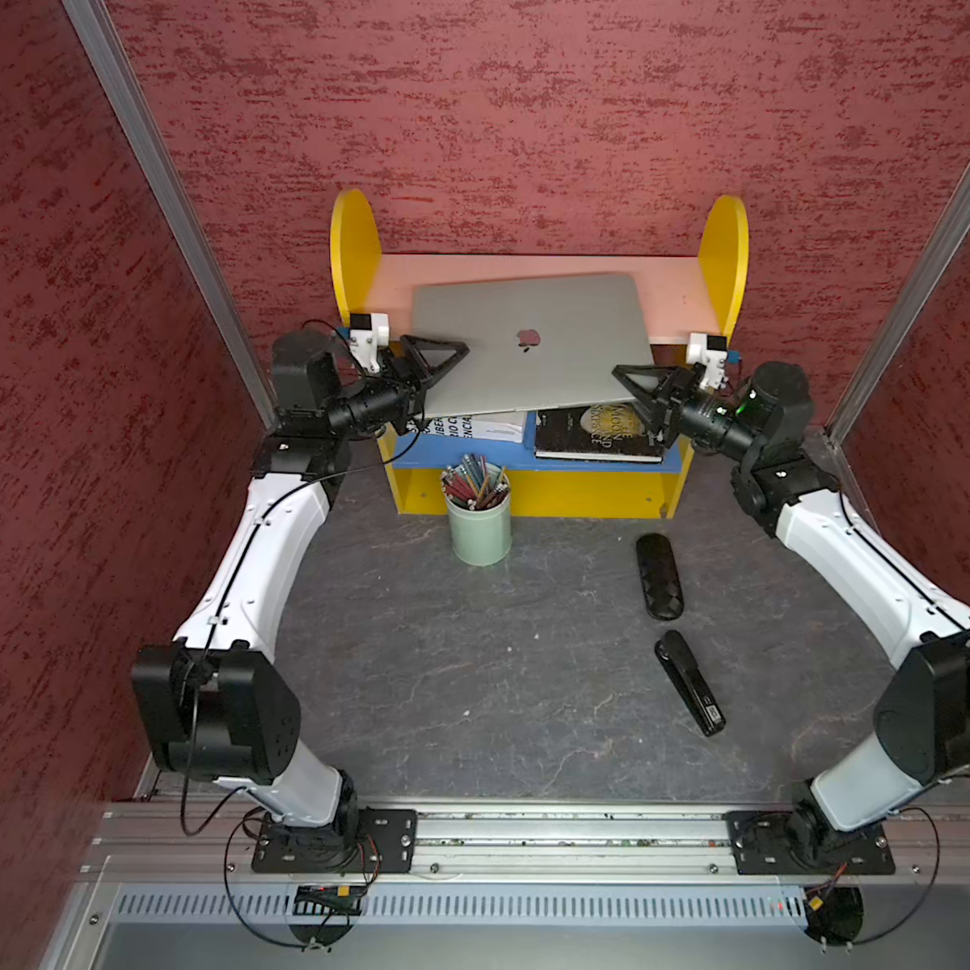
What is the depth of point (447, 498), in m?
0.916
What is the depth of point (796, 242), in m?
0.955
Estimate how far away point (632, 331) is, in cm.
77.2
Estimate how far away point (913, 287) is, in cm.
98.5
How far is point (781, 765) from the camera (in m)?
0.821
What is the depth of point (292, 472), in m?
0.560
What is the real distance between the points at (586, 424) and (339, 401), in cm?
48.9
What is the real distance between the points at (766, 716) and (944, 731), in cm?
45.0
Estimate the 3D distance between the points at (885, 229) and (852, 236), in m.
0.050
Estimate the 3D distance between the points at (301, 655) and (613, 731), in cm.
49.2
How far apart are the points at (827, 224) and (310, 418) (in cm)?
84.4
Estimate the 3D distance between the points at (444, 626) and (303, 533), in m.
0.456
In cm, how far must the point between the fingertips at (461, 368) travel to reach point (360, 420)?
14.9
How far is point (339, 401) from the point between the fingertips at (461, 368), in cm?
16.2
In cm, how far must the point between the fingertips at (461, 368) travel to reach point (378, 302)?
19.5
